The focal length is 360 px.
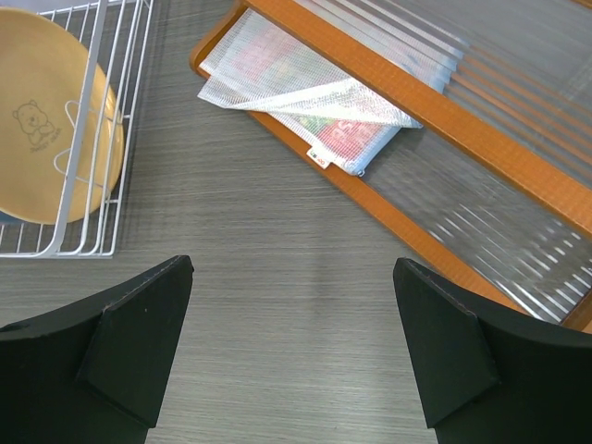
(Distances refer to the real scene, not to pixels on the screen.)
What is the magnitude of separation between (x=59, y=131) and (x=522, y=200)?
0.47m

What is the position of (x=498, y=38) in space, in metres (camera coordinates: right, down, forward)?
(0.213, -0.195, 0.380)

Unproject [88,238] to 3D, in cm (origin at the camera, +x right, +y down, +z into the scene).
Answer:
(-25.6, 2.0, 44.0)

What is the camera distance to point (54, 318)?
0.08 meters

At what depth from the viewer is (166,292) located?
0.12 meters

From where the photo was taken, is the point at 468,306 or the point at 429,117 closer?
the point at 468,306

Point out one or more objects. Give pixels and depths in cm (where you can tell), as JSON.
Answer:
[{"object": "table", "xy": [277, 213], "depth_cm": 39.8}, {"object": "white mesh bag", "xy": [305, 92]}, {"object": "shelf", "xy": [462, 129], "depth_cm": 21.9}]

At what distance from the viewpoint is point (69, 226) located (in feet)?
1.47

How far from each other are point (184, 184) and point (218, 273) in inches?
4.61

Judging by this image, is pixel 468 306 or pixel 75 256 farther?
pixel 75 256

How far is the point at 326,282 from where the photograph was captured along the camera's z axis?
369 millimetres

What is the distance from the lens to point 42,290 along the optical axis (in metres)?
0.43

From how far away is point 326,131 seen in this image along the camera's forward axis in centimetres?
36.9

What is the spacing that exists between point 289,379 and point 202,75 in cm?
35.7

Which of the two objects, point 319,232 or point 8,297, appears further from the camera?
point 8,297

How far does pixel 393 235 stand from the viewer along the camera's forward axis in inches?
14.44

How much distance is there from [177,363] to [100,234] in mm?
164

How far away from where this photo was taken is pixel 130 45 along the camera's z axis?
0.50 metres
